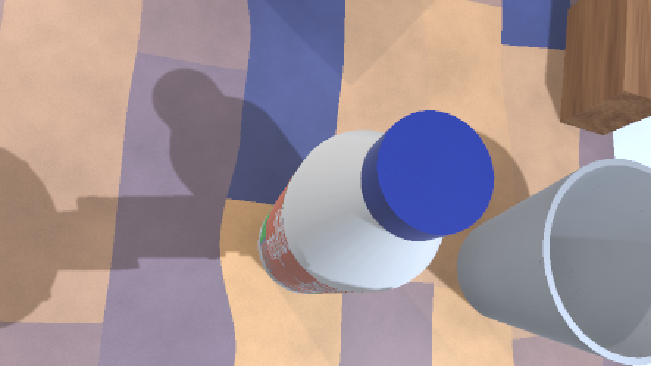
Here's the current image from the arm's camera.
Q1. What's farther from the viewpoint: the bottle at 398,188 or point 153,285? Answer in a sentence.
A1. When the bottle at 398,188 and point 153,285 are compared by camera distance, the farther is point 153,285.

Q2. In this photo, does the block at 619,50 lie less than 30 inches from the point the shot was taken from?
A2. Yes

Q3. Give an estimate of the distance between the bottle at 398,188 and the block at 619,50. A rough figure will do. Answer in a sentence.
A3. Measured in 3D, the distance from the bottle at 398,188 to the block at 619,50 is 10 inches.

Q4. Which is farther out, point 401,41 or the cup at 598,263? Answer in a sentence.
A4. As for point 401,41 and the cup at 598,263, the farther away is point 401,41.

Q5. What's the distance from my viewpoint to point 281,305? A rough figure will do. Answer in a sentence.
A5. Measured from the camera, point 281,305 is 10 inches away.

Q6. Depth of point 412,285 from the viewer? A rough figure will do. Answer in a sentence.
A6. The distance between the lens and point 412,285 is 11 inches.

